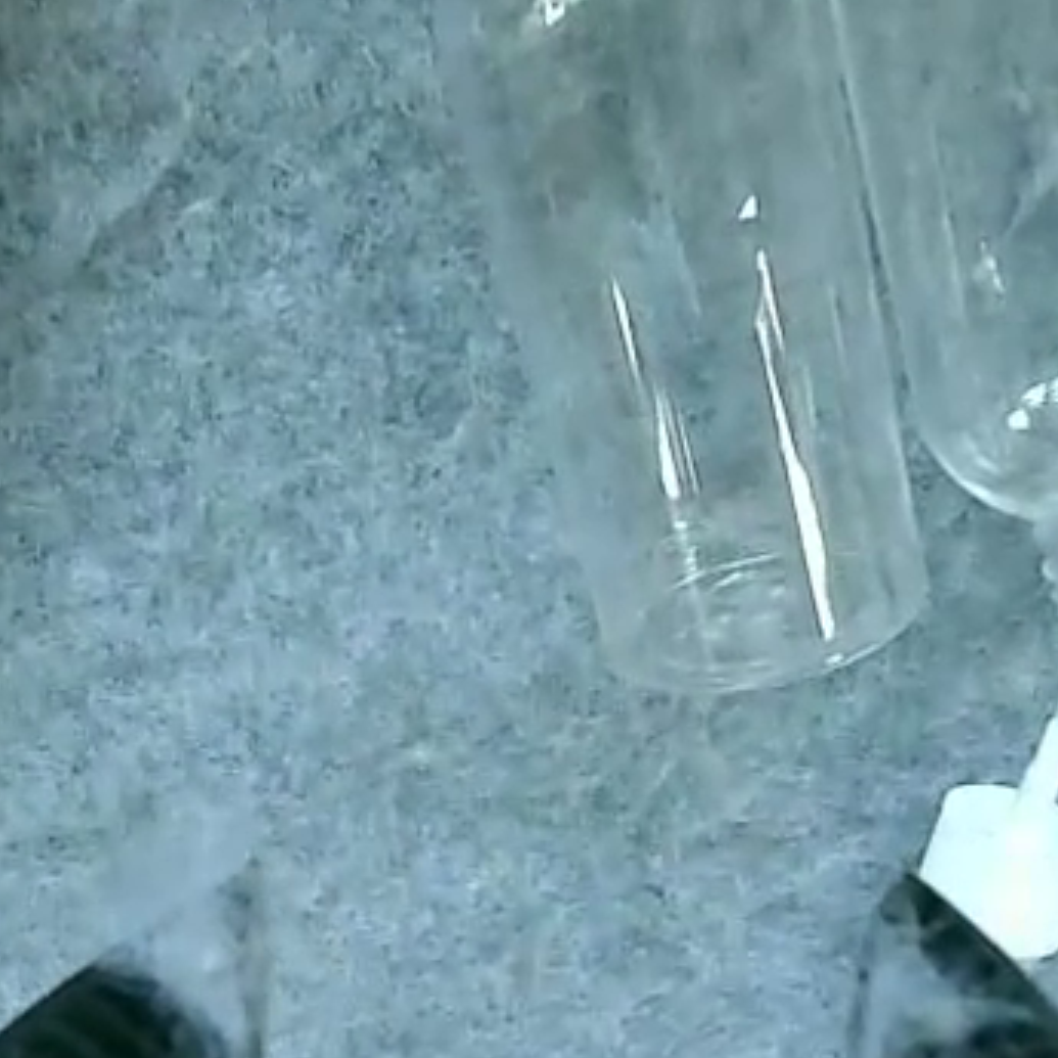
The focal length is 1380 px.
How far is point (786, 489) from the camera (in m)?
0.194
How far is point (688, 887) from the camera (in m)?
0.220
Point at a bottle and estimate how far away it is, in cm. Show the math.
Position in the image: (654, 130)
Endpoints: (522, 349), (875, 282)
Apparent size = sqrt((875 - 522)^2 + (349 - 282)^2) = 359 px
Real size ≈ 4.6 cm
Distance from the camera = focal length * real size / apparent size = 1380 * 4.6 / 359 = 17.7 cm
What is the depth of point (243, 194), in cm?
18.3
